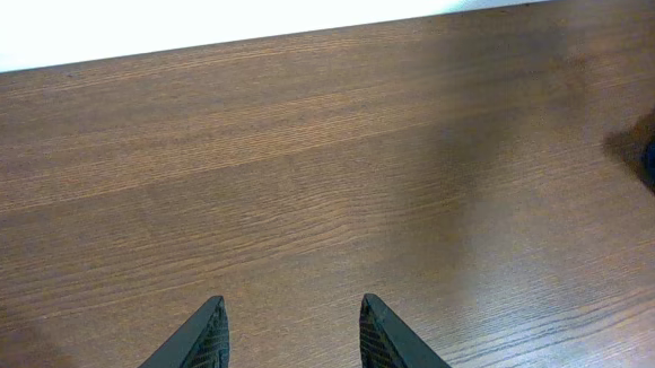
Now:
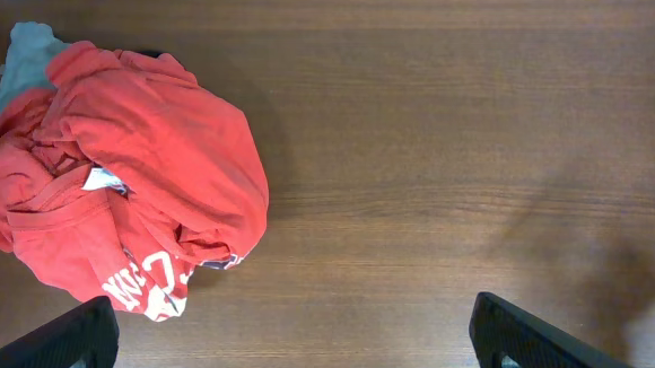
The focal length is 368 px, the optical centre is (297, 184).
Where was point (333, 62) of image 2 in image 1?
[140, 241]
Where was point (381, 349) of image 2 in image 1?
out of view
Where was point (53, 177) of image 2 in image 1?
out of view
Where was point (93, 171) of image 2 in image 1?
out of view
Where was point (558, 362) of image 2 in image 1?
on the gripper
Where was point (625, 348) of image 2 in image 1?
out of view
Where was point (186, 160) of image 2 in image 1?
out of view
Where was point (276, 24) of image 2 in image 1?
[36, 198]
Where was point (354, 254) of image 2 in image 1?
out of view
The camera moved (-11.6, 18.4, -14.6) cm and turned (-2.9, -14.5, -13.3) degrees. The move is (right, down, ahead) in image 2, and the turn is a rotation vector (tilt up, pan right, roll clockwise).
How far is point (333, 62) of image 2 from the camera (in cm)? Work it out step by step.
In image 1: (140, 241)
Lens distortion: small
Without the rotation = (140, 241) rotated by (2.9, 14.5, 13.3) degrees = (235, 194)
Parallax in y = 194 − 62 = 132 px
Pixels from centre = 194 − 184 = 10 px
Depth = (focal length × move down − pixels from centre × move ahead) / parallax = (368 × 18.4 − 10 × (-14.6)) / 132 = (6771.2 − (-146)) / 132 = 6917.2 / 132 = 52.4 cm
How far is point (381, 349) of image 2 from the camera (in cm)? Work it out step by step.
In image 1: out of view, so can't triangulate
Estimated depth ≈ 44.2 cm
